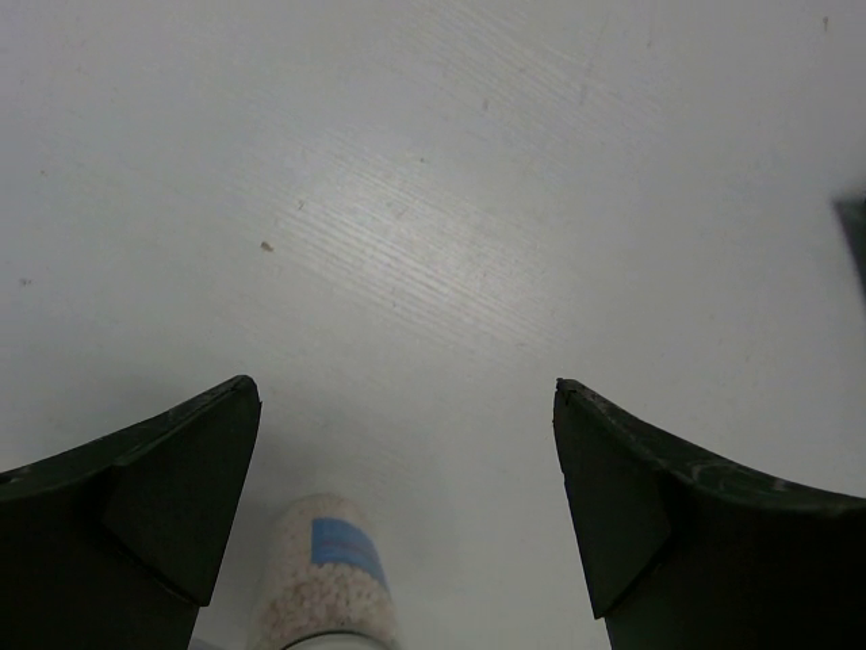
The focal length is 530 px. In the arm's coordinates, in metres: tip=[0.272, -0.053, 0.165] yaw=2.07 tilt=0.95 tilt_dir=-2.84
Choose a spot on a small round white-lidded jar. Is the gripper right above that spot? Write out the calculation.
Small round white-lidded jar: pixel (326, 599)
Going straight down, the gripper lands at: (344, 369)
Offset right in the picture ≈ -0.018 m
Offset up in the picture ≈ -0.080 m
Picture right, in the arm's axes = (cos(yaw), sin(yaw)) = (cos(2.07), sin(2.07)) = (-0.479, 0.878)
Picture up, in the arm's axes = (-sin(yaw), cos(yaw)) = (-0.878, -0.479)
Move = offset right · picture right + offset up · picture up = -0.018 · (-0.479, 0.878) + (-0.080) · (-0.878, -0.479) = (0.079, 0.023) m
New position = tip + move = (0.272, -0.053) + (0.079, 0.023) = (0.351, -0.030) m
Length of the move = √(0.079² + 0.023²) = 0.082 m
Lined up (within 0.02 m)? 0.082 ≥ 0.02, so no
